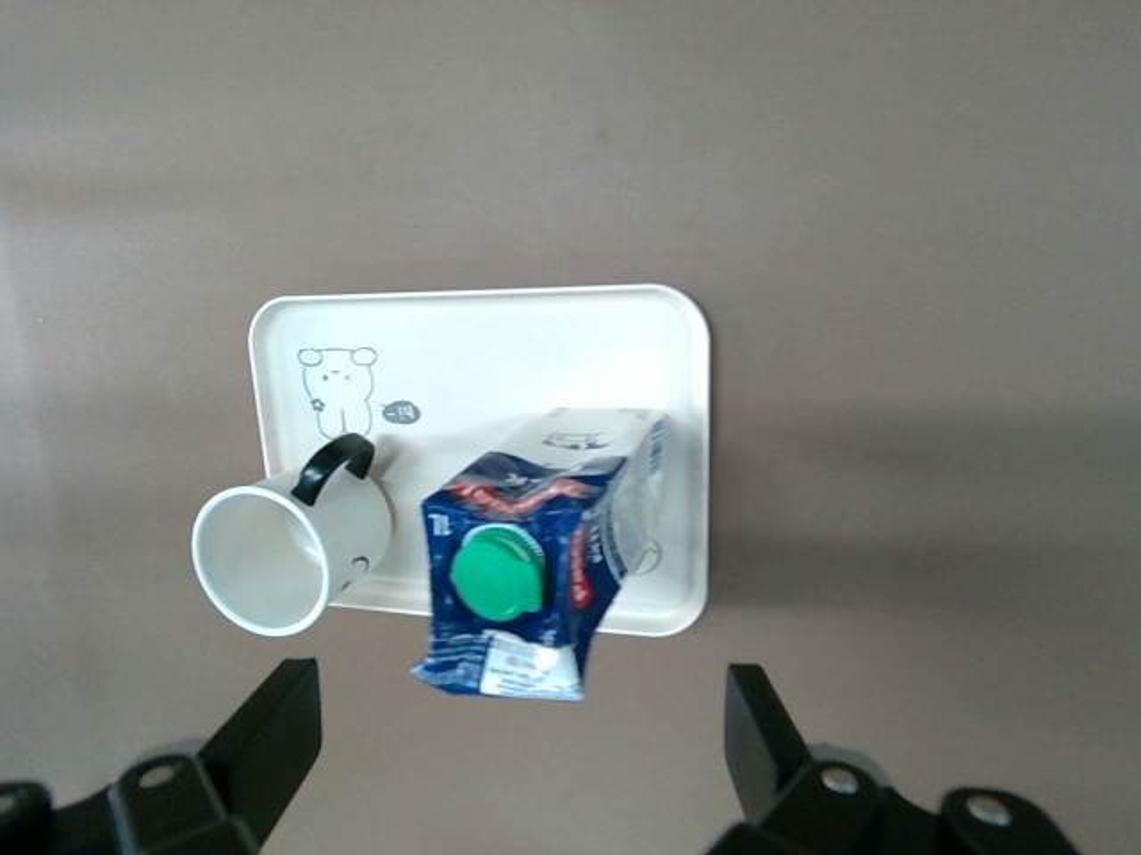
Width across the green cap, please.
Options: 5 cm | 3 cm
=> 3 cm
How far away does the cup sit from the point where this was shot?
Options: 22 cm | 32 cm | 47 cm
=> 47 cm
From this vantage point, how far off is the green cap?
Options: 7 cm | 16 cm | 24 cm | 11 cm
=> 24 cm
